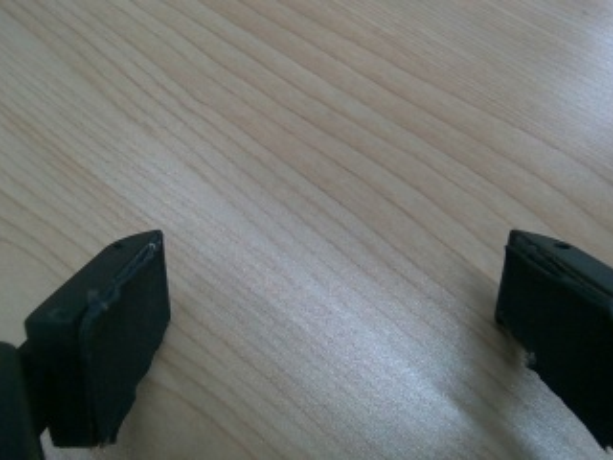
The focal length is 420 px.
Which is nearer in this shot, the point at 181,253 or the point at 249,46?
the point at 181,253

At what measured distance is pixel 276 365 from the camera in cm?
9.6

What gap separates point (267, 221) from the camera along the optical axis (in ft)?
0.38

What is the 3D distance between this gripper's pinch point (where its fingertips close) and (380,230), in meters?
0.02

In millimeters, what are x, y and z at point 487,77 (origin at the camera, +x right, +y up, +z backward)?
(61, 52, -142)

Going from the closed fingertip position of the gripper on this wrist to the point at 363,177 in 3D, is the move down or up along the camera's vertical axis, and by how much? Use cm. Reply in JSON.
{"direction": "up", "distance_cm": 2.4}

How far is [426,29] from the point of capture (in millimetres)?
154

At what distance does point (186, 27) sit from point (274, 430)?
0.14 m

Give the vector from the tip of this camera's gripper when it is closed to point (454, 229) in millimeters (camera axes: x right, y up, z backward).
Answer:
(34, 9, -1)

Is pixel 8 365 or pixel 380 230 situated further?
pixel 380 230

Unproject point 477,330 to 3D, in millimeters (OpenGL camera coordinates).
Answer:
(41, -24, -101)

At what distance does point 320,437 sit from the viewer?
3.50 inches

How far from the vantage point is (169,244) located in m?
0.11

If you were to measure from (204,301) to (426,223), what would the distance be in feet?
0.20

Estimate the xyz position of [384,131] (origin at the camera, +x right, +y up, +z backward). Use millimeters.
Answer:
(24, 31, -130)

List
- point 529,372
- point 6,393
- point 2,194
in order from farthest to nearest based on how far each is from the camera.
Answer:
point 2,194 → point 529,372 → point 6,393

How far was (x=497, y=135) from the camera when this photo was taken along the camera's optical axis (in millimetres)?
130

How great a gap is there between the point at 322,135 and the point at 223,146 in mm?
31

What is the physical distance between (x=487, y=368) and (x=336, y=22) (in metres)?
0.13

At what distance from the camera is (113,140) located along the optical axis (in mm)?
127

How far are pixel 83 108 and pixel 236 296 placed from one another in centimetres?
8.5

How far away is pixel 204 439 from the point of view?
88 millimetres

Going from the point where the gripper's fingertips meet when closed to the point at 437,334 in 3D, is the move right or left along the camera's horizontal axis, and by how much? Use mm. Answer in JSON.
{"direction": "right", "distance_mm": 25}

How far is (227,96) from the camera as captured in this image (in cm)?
13.6

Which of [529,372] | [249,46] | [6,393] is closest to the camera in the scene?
[6,393]

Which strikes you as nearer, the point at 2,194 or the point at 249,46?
the point at 2,194
